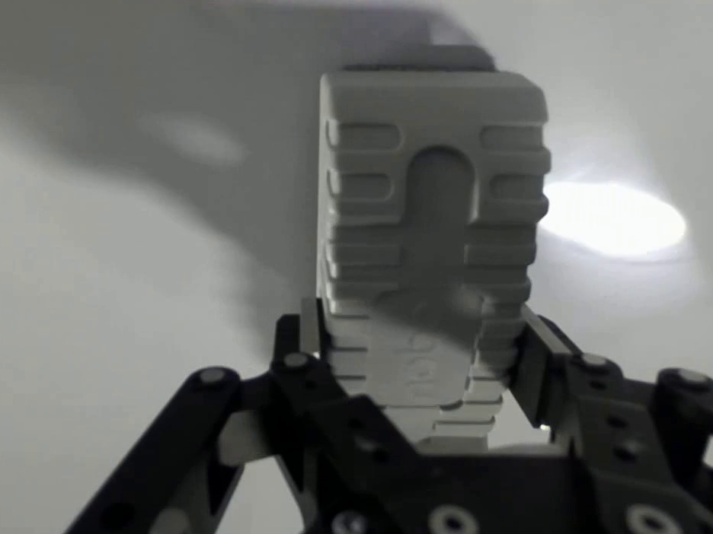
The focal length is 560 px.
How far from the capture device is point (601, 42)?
17.2 cm

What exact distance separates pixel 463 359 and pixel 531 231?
3.9 centimetres

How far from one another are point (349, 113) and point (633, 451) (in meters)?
0.089

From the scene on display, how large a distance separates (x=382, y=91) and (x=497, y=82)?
1.14 inches

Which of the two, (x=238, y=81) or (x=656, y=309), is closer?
(x=238, y=81)

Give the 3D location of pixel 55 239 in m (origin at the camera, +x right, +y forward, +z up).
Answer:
(-0.108, 0.193, 0.010)

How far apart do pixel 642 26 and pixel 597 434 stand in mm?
130

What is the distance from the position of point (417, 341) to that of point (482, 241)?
0.105ft

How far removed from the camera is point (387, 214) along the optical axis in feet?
0.452

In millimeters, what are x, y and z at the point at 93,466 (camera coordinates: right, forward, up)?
(-130, 267, -99)

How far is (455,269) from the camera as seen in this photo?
146 millimetres

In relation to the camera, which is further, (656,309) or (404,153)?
(656,309)

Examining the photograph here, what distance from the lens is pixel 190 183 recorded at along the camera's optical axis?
18.6 centimetres

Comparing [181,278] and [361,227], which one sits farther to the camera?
[181,278]

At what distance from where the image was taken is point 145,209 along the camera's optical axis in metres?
0.190

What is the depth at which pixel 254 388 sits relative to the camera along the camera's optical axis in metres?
0.127

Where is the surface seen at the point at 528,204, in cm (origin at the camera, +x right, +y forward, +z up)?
(4.2, 14.1, 1.5)

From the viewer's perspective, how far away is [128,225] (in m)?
0.193

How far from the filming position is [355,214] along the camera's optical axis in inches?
5.40

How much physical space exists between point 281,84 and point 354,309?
74mm

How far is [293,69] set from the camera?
16.7cm
